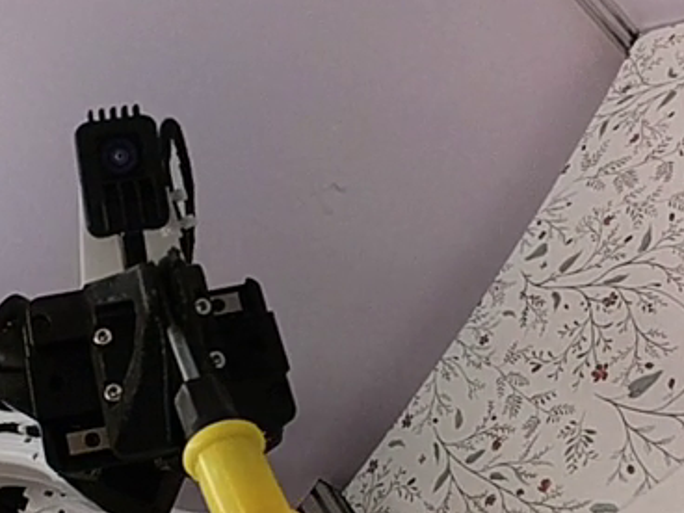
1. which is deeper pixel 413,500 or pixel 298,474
Pixel 298,474
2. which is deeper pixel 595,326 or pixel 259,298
Pixel 595,326
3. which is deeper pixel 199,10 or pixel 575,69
Pixel 575,69
